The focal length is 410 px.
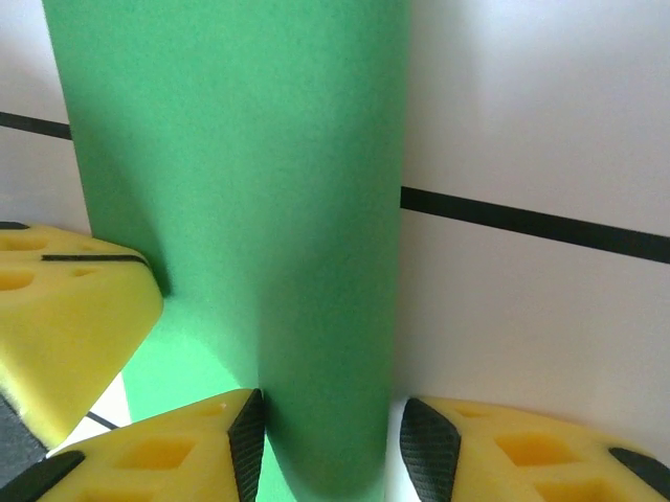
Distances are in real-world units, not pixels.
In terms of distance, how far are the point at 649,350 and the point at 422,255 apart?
36 mm

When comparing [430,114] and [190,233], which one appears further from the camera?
[190,233]

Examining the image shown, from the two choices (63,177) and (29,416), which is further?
(63,177)

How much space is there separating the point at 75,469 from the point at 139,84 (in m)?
0.069

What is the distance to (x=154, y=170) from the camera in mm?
88

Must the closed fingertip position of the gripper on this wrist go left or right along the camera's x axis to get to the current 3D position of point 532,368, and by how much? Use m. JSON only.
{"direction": "right", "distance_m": 0.031}

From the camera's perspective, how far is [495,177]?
0.201 feet

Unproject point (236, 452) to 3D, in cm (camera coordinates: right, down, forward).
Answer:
(-1.8, 3.6, 7.6)

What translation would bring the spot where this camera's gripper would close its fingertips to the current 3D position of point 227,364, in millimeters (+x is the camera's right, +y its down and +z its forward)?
(-28, -8, 5)

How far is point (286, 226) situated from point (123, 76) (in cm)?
4.8

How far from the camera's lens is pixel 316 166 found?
66 mm

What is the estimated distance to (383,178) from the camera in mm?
64

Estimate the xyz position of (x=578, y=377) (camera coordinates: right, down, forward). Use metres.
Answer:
(0.039, 0.020, 0.066)

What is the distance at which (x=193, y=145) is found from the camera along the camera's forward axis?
81 millimetres

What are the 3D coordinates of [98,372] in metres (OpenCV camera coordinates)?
(-0.050, 0.025, 0.086)

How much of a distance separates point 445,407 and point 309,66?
0.210 feet

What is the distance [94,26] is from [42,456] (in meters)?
0.086

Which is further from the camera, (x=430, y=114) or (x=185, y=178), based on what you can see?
(x=185, y=178)

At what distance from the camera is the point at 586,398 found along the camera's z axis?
0.066 metres

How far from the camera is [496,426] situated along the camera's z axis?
0.230 feet

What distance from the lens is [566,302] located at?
6.3 centimetres

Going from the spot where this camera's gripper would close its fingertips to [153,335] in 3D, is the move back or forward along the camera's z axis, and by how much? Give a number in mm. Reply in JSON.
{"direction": "forward", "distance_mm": 18}

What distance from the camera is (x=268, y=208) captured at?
7.4cm

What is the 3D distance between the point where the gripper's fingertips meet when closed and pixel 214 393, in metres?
0.035

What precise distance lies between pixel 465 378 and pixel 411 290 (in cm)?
1.9
